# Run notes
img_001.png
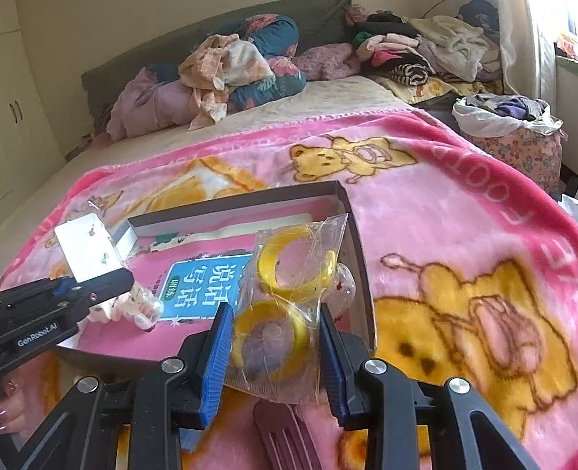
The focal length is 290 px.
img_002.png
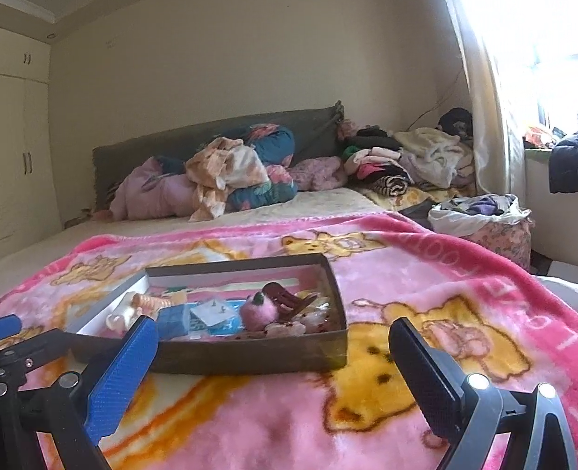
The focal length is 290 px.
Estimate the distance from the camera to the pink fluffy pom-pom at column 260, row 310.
10.6 inches

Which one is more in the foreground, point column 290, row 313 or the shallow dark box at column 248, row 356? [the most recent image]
the shallow dark box at column 248, row 356

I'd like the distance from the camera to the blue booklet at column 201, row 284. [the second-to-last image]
11.0 inches

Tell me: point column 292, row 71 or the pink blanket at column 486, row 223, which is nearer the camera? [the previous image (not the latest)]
the pink blanket at column 486, row 223

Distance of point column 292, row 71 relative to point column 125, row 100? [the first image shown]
42.4 inches

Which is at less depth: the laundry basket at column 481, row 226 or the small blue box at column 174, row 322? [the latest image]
the small blue box

